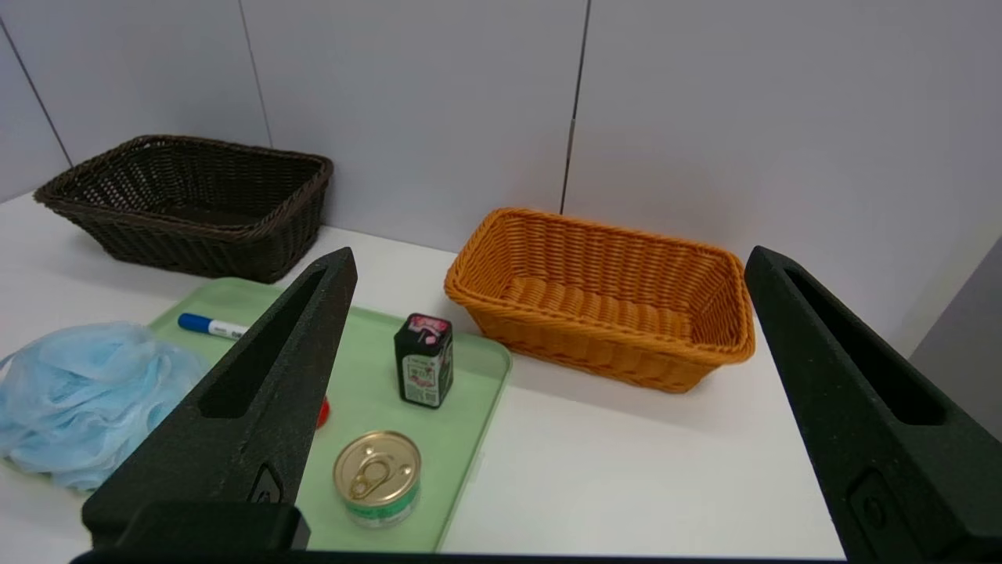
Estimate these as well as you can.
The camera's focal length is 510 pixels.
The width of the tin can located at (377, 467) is 2.5 inches.
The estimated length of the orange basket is 11.5 inches.
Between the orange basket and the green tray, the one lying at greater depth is the orange basket.
